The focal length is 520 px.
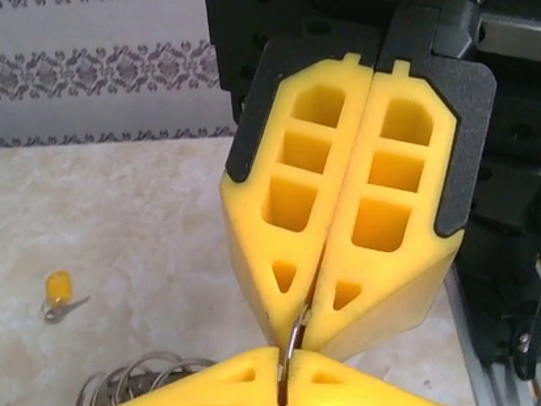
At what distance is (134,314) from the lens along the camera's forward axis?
1.549 ft

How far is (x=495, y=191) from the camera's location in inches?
6.13

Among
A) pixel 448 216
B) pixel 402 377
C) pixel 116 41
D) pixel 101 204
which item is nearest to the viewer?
pixel 448 216

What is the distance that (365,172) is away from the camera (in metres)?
0.11

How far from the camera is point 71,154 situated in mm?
695

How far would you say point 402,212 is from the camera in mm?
105

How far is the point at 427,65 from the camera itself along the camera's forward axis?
0.379ft

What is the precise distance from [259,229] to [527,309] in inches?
15.12

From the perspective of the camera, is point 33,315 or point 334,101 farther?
point 33,315

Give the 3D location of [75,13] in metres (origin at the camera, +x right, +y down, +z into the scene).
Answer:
(-0.256, -0.249, 0.673)

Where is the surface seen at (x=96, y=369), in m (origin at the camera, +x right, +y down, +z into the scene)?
(-0.143, 0.138, 0.431)

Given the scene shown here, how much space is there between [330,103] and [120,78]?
2.185ft

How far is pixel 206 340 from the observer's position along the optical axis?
0.44 meters

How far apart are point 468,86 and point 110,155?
24.69 inches

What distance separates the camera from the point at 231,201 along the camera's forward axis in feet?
0.36

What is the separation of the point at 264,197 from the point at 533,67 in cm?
8.2

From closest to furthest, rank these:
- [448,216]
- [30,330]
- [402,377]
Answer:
[448,216]
[402,377]
[30,330]

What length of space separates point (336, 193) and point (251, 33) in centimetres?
6.0

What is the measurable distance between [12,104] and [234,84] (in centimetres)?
72.4

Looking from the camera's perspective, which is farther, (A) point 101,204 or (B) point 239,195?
(A) point 101,204

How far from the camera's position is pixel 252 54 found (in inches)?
5.79

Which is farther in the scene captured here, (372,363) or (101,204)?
(101,204)

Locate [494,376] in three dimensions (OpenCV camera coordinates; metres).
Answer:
(0.169, 0.131, 0.388)
